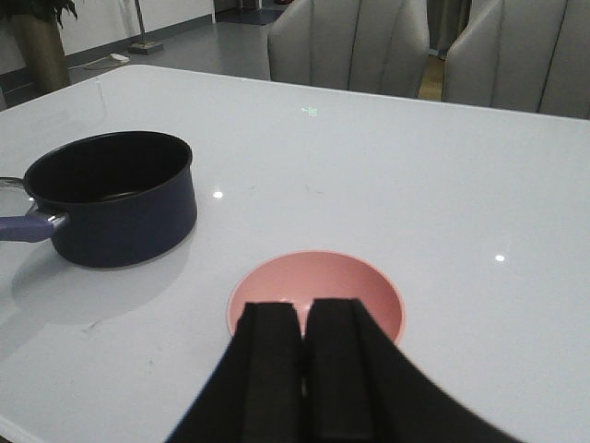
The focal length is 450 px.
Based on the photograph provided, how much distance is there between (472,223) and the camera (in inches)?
20.92

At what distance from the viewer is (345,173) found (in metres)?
0.639

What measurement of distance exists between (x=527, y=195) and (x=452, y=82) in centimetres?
66.7

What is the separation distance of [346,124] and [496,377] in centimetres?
52.5

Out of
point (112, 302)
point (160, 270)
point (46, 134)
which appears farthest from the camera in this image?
point (46, 134)

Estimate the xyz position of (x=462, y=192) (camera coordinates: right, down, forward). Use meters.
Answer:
(0.221, -0.024, 0.592)

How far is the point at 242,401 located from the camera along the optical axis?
0.079 metres

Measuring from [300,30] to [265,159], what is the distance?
2.740 ft

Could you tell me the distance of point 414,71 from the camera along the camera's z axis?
122.3cm

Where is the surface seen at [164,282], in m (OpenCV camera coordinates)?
(-0.128, 0.072, 0.456)

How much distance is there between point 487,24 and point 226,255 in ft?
3.255

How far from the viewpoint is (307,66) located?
4.669ft

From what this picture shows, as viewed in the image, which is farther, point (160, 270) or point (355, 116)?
point (355, 116)

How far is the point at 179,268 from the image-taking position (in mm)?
474

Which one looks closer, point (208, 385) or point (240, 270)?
point (208, 385)

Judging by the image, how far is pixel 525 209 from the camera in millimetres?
555

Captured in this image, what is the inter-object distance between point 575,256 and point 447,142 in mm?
291

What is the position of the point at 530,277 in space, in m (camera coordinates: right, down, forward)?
(0.236, 0.066, 0.453)

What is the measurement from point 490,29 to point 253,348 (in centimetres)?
125.6

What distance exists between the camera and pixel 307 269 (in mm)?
403

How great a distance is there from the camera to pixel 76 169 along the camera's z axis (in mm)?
544

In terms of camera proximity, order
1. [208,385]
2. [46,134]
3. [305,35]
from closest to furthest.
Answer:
[208,385] → [46,134] → [305,35]
